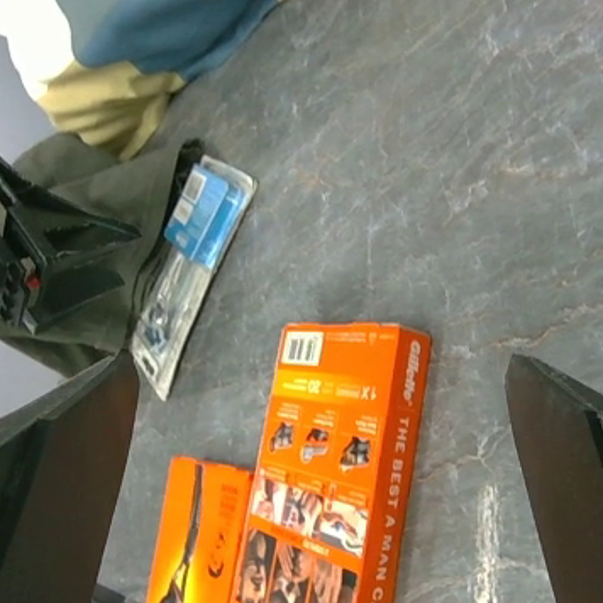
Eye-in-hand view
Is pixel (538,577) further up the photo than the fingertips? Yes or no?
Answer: No
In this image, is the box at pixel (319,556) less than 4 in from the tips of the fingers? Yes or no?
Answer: No
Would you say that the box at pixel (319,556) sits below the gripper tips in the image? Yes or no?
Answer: Yes
